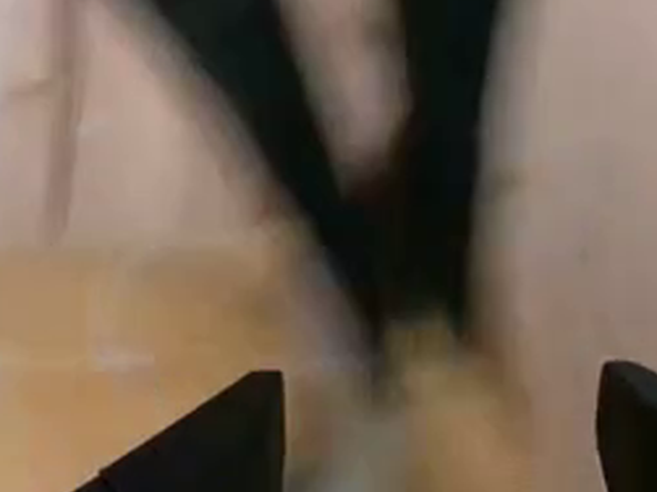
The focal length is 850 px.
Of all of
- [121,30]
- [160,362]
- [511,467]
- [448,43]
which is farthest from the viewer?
[121,30]

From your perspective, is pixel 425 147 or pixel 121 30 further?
pixel 121 30

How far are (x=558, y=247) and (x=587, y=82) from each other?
1.70 inches

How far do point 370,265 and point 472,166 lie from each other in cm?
1.6

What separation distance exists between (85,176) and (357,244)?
0.135 m

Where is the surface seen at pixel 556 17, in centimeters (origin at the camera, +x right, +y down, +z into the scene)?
(5.4, -5.4, 19.9)

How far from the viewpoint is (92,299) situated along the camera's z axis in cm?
19.2

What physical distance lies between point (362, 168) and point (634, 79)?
11.5cm

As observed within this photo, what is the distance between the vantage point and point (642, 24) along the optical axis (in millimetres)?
191

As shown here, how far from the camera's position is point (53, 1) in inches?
10.01

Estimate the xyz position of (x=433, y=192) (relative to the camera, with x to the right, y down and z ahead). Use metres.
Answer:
(0.012, -0.006, 0.092)

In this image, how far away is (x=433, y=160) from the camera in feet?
0.298

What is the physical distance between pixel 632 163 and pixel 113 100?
0.131 meters

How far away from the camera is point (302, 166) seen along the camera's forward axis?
0.091 m

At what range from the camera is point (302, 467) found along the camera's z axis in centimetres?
15.7

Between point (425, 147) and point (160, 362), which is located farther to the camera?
point (160, 362)

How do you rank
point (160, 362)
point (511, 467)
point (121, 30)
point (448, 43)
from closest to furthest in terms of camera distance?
point (448, 43), point (511, 467), point (160, 362), point (121, 30)

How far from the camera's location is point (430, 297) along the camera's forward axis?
0.098 meters

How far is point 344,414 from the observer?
6.32 inches

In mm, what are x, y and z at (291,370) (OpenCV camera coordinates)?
(-7, 25, 169)

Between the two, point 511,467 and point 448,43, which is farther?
point 511,467

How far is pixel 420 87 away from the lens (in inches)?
3.45

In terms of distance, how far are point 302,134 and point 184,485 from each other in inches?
1.49
